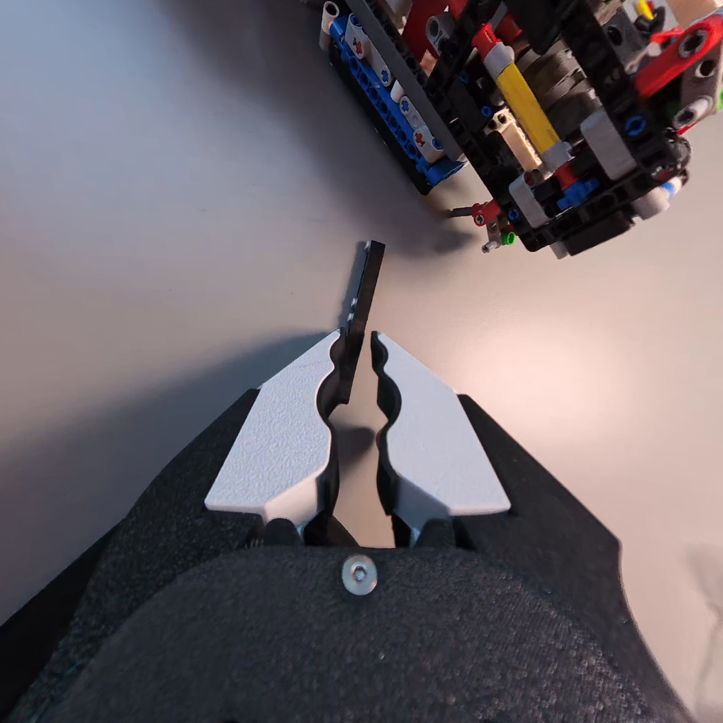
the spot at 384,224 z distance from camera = 6.6 inches
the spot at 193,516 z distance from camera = 2.4 inches
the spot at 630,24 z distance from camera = 3.5 inches
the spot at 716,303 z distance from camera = 8.6 inches
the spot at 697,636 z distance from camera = 7.6 inches
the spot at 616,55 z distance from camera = 3.5 inches
